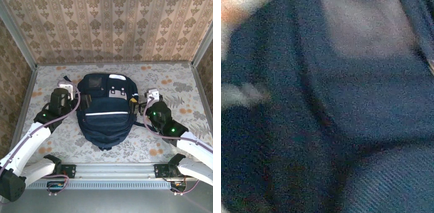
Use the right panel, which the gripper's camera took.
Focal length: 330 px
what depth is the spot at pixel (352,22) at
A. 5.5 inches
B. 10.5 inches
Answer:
B.
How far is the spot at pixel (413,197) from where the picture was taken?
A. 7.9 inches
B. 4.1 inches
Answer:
A.
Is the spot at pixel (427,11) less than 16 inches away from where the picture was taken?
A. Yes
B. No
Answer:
A.
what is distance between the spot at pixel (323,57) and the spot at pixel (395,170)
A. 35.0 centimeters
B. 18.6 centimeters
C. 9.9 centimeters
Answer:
C.
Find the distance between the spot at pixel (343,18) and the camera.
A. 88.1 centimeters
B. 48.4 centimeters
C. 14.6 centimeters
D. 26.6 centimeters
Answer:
D.
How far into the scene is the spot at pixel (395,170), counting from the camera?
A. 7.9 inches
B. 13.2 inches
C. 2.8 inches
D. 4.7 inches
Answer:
A.
